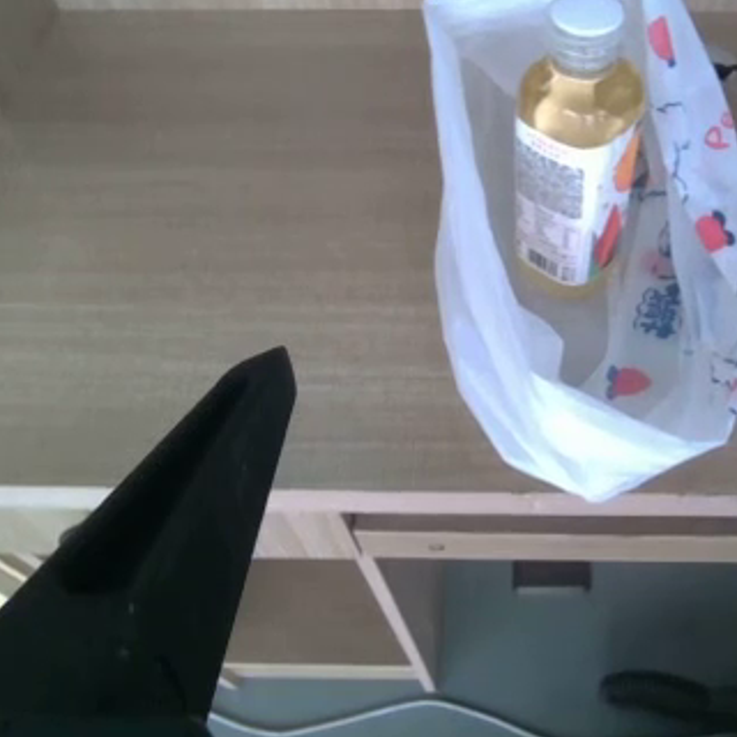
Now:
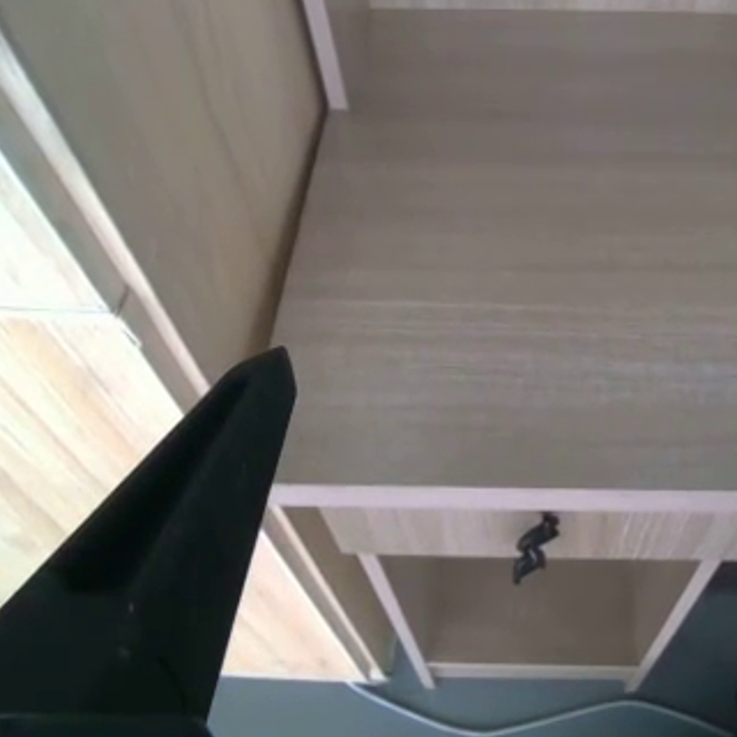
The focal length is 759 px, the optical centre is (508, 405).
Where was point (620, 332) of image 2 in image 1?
[181, 332]
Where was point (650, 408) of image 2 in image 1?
[179, 408]
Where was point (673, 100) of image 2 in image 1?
[328, 98]
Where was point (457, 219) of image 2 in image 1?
[63, 221]
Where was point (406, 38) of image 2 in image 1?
[83, 40]
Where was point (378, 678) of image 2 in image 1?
hidden
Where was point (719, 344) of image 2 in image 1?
[276, 343]
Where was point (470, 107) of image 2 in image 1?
[121, 108]
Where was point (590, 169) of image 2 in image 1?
[216, 169]
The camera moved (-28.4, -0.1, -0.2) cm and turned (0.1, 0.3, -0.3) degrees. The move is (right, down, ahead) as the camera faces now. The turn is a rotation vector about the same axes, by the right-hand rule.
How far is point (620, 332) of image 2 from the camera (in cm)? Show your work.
In image 1: (181, 332)
Lens distortion: small
Without the rotation = (181, 332) rotated by (-0.1, -0.3, 0.3) degrees = (177, 331)
Parallax in x = 177 - 620 = -443 px
Pixels from centre = 177 - 508 = -331 px
Depth = (focal length · move right - pixels from centre · move ahead) / parallax = (759 · (-28.4) - (-331) · (-0.2)) / (-443) = (-21555.6 - 66.2) / (-443) = -21621.8 / (-443) = 48.8 cm
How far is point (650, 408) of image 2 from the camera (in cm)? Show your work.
In image 1: (179, 408)
Lens distortion: small
Without the rotation = (179, 408) rotated by (-0.1, -0.3, 0.3) degrees = (174, 408)
Parallax in x = 174 - 650 = -476 px
Pixels from centre = 174 - 508 = -334 px
Depth = (focal length · move right - pixels from centre · move ahead) / parallax = (759 · (-28.4) - (-334) · (-0.2)) / (-476) = (-21555.6 - 66.8) / (-476) = -21622.4 / (-476) = 45.4 cm
